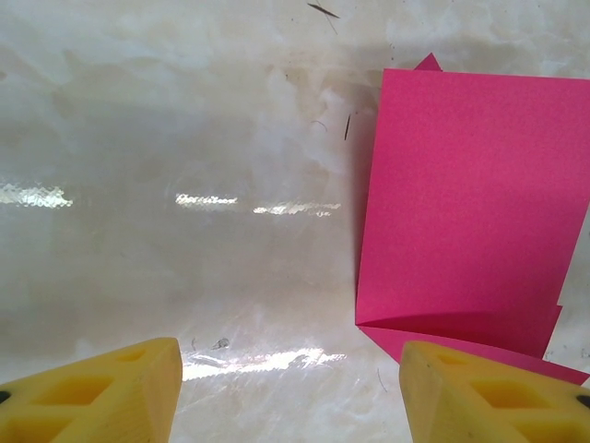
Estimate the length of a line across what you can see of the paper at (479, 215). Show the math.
Real size: about 8.7 cm
Endpoints: (367, 202), (580, 227)
Size in the image = sqrt((580 - 367)^2 + (227 - 202)^2) = 214 px
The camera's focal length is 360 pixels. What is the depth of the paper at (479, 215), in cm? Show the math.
Distance from the camera = focal length * real size / size in the image = 360 * 8.7 / 214 = 14.6 cm
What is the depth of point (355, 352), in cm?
15.6
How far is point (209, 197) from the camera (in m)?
0.126
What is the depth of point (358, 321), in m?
0.155
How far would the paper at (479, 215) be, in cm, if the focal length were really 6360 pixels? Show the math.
Distance from the camera = focal length * real size / size in the image = 6360 * 8.7 / 214 = 258.6 cm
